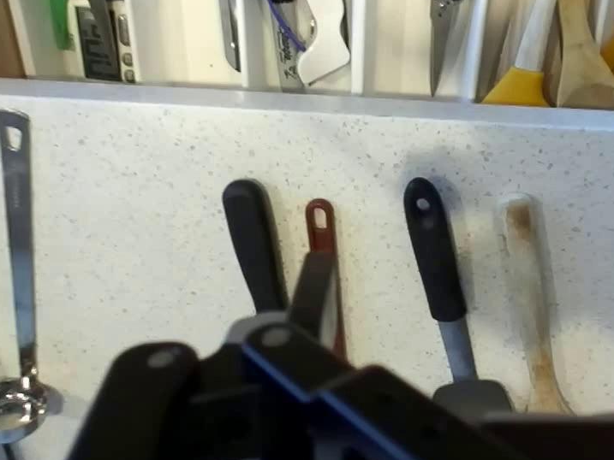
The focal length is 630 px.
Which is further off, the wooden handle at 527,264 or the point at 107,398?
the wooden handle at 527,264

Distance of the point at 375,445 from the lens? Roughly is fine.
approximately 3 inches

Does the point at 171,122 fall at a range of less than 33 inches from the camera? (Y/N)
Y

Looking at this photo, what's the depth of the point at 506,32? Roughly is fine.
approximately 19 inches

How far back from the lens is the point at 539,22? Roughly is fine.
approximately 18 inches

